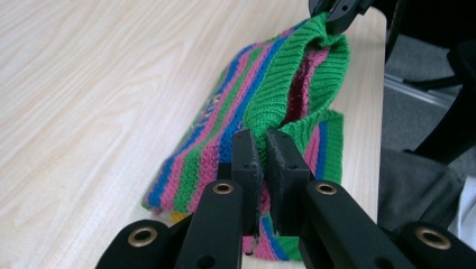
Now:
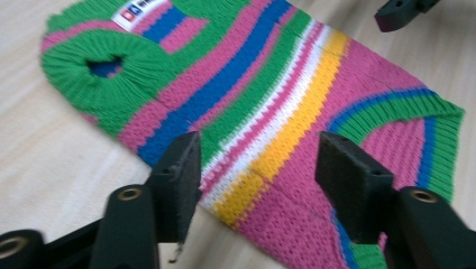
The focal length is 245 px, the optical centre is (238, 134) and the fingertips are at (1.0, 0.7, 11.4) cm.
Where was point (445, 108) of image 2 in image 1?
[331, 114]
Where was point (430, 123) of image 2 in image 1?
[323, 126]
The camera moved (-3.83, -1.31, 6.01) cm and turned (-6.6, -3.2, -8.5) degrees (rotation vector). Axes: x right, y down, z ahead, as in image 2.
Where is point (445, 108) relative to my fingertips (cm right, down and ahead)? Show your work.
In image 1: (331, 114)
Lens distortion: small
Corrected for the turn = (331, 114) rotated by (6.6, 3.2, 8.5) degrees = (352, 100)
Disparity in x = 352 - 445 = -93 px
Pixels from centre = 352 - 238 = 114 px
Depth = (focal length · move right - pixels from centre · move ahead) / disparity = (245 · (-3.83) - 114 · 6.01) / (-93) = (-938.35 - 685.14) / (-93) = -1623.49 / (-93) = 17.5 cm
Right of the camera ≈ 15.0 cm
Down from the camera ≈ -1.9 cm
Offset = (right, down, depth) - fingertips = (15.0, -1.9, 17.5) - (1.0, 0.7, 11.4) = (14.0, -2.6, 6.1) cm
Would closing now pinch that exact spot? no
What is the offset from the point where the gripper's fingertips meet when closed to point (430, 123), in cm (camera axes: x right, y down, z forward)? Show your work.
In image 1: (323, 126)
Lens distortion: small
Corrected for the turn = (323, 126) rotated by (6.6, 3.2, 8.5) degrees = (342, 111)
Disparity in x = 342 - 430 = -88 px
Pixels from centre = 342 - 238 = 104 px
Depth = (focal length · move right - pixels from centre · move ahead) / disparity = (245 · (-3.83) - 104 · 6.01) / (-88) = (-938.35 - 625.04) / (-88) = -1563.39 / (-88) = 17.8 cm
Right of the camera ≈ 14.2 cm
Down from the camera ≈ -0.8 cm
Offset = (right, down, depth) - fingertips = (14.2, -0.8, 17.8) - (1.0, 0.7, 11.4) = (13.2, -1.5, 6.4) cm
Would closing now pinch that exact spot? no
